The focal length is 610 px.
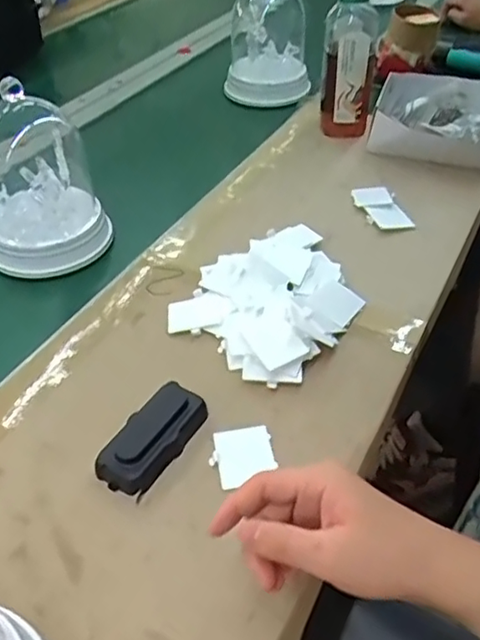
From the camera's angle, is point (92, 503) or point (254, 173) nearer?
point (92, 503)

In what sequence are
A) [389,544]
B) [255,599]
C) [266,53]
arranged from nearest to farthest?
1. [389,544]
2. [255,599]
3. [266,53]

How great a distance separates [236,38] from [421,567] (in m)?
0.966

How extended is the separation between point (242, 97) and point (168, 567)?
2.901 ft

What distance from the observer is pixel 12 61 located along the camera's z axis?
1262 mm

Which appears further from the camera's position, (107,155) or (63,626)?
(107,155)

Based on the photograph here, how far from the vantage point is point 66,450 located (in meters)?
0.533

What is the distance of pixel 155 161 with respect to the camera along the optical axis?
1190mm

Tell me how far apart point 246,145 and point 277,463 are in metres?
0.776

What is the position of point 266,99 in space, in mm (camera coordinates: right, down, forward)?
(48, -400, 1087)

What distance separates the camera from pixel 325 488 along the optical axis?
14.98 inches

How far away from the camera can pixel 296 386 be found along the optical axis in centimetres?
57.4

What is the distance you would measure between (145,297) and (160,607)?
0.343 meters

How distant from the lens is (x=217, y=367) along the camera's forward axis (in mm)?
600

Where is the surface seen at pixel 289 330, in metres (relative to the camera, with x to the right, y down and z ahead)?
(0.048, 0.010, 0.588)

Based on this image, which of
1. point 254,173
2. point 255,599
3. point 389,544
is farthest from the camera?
point 254,173

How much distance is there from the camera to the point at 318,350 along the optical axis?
59.2cm

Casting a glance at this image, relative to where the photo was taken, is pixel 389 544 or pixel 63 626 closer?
pixel 389 544

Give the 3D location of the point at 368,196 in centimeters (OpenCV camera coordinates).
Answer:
(17.3, -16.7, 81.1)

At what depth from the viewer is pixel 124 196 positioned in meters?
1.212

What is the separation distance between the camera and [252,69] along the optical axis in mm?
1082

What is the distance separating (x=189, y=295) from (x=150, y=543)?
0.282 metres

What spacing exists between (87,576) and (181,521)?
0.078 meters
